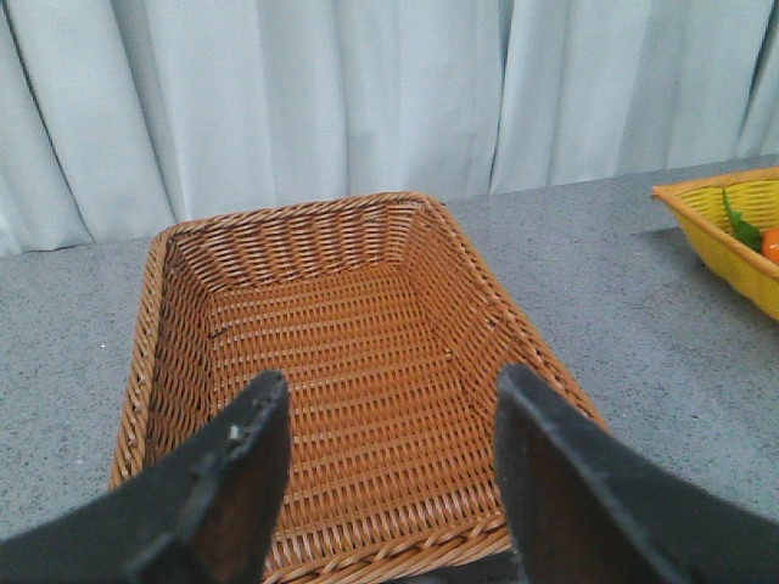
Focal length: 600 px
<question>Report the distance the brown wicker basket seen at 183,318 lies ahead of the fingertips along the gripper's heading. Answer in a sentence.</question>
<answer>The fingertips would draw level with the brown wicker basket seen at 183,318 after a forward move of 30.1 cm.</answer>
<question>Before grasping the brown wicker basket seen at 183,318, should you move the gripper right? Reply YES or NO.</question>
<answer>NO.</answer>
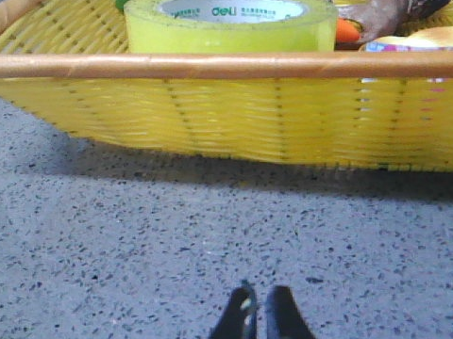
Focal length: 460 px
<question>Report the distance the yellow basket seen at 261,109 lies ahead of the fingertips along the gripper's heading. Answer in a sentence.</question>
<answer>The fingertips would draw level with the yellow basket seen at 261,109 after a forward move of 8.8 cm.</answer>
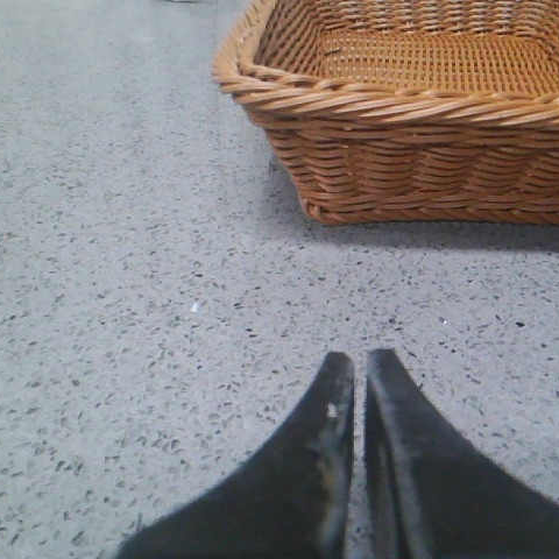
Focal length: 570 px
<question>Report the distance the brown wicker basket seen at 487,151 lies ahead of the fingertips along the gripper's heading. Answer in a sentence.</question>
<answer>The fingertips would draw level with the brown wicker basket seen at 487,151 after a forward move of 9.9 cm.</answer>
